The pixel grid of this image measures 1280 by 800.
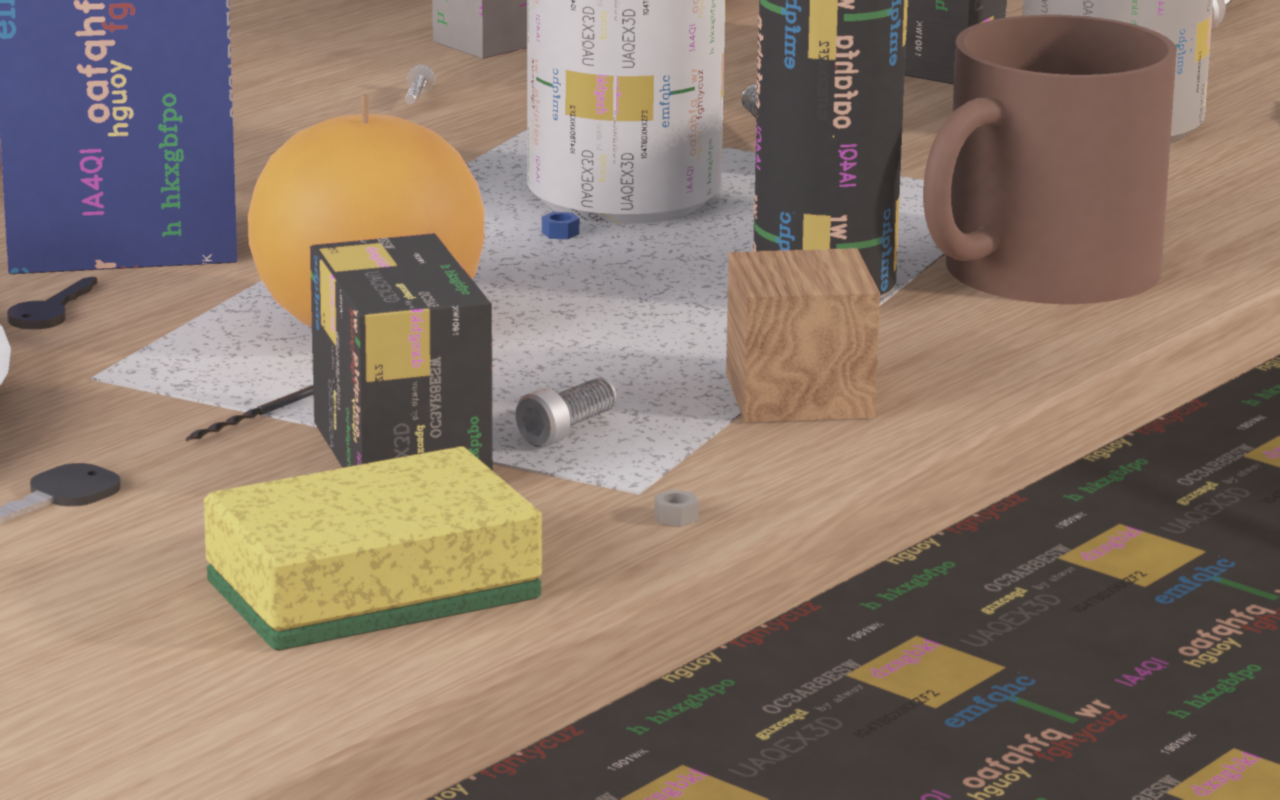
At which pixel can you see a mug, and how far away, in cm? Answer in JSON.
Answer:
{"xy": [1054, 159], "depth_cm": 133.3}

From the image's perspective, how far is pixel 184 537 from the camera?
115.1 cm

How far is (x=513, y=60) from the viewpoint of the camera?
64.30 inches

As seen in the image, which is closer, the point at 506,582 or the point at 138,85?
the point at 506,582

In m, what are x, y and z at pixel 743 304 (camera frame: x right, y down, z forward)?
(0.035, -0.032, 1.234)

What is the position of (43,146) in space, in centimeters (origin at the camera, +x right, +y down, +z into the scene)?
(-21.9, -9.3, 135.4)

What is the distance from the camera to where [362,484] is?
111.7cm

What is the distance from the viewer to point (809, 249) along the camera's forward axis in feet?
4.36

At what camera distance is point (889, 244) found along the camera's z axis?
1.34 meters

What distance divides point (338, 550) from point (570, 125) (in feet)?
1.23

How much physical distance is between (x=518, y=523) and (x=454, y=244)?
20.5 centimetres

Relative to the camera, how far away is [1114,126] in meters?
1.33

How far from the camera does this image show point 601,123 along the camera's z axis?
55.44 inches

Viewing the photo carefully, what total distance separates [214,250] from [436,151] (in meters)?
0.13

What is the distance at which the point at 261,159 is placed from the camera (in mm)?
1500

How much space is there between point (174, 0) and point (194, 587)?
1.000 ft

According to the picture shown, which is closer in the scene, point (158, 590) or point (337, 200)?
point (158, 590)

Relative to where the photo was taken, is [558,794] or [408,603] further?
[558,794]
